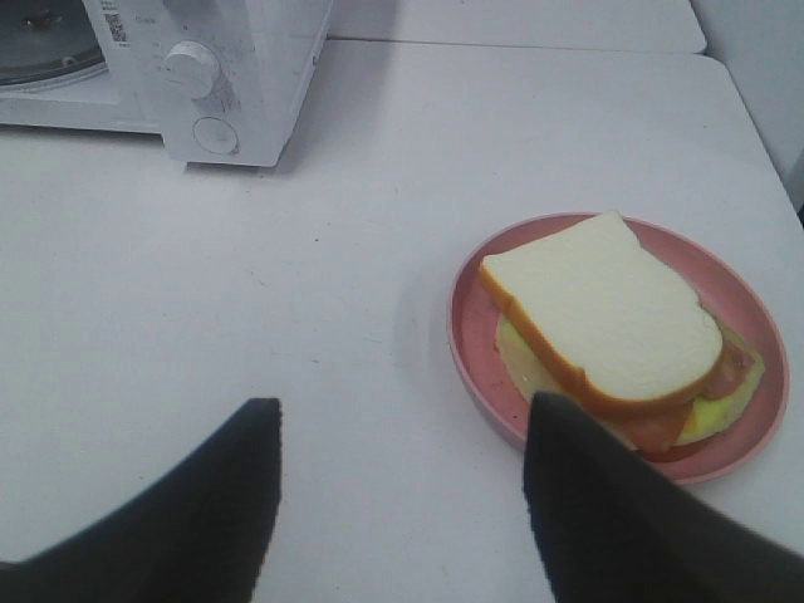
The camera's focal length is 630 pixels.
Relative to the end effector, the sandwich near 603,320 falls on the right.
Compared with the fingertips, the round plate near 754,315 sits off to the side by 233 mm to the right.
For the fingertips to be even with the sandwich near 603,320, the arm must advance 228 mm.
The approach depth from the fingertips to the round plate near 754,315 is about 268 mm.
